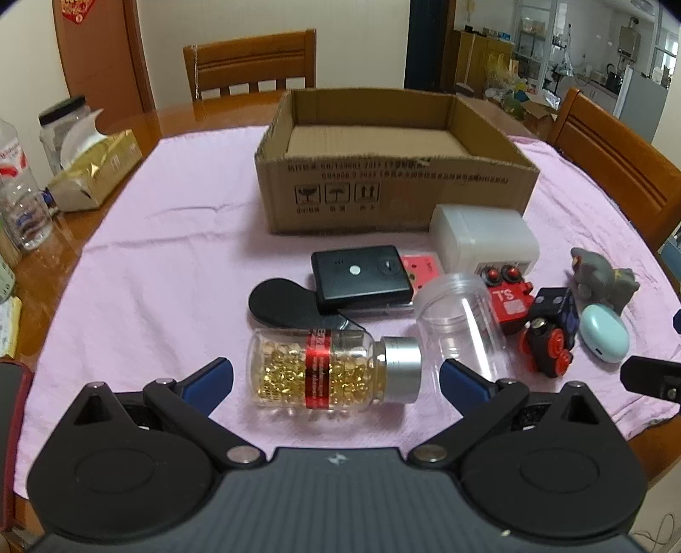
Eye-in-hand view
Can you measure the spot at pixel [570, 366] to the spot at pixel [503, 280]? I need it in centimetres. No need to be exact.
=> Roughly 9cm.
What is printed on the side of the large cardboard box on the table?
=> It has a row of three small square handling symbols with lines of printed text.
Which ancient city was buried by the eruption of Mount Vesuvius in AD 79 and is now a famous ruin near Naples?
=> Pompeii
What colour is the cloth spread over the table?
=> Pale pink
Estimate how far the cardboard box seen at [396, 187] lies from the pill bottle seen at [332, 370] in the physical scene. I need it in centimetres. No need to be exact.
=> About 16cm apart.
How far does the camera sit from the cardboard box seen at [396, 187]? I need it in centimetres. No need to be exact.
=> 25cm.
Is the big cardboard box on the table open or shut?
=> Open
